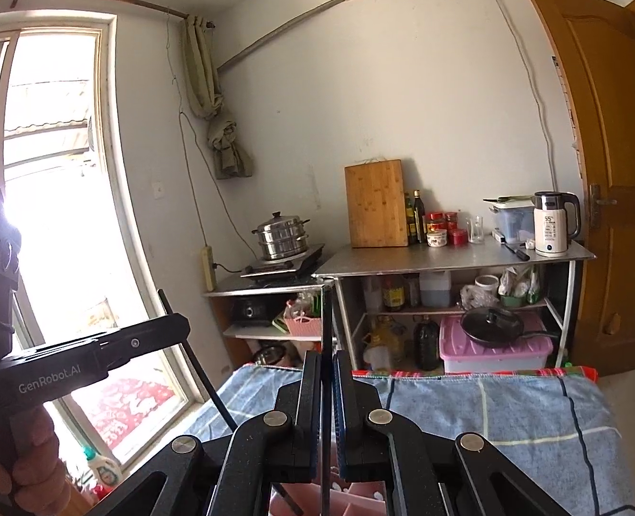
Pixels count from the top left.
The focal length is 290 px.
Please tell me the depth of point x=371, y=150 as seen from the camera. Report lengths in feet.
Answer: Measured from the camera, point x=371, y=150 is 4.7 feet away.
What depth does the camera see point x=544, y=165 at? Report lengths in feet.
Answer: From the viewpoint of this photo, point x=544, y=165 is 3.6 feet away.
Tell me the distance between the camera and point x=410, y=120. Report lengths in feet.
Answer: Looking through the camera, point x=410, y=120 is about 4.3 feet away.
distance point x=96, y=290 and point x=380, y=111
Report lengths in feet.
Answer: The real-world distance between point x=96, y=290 and point x=380, y=111 is approximately 12.5 feet.
Would point x=501, y=381 be more than 3.2 feet from the camera in this shot?
Answer: nope
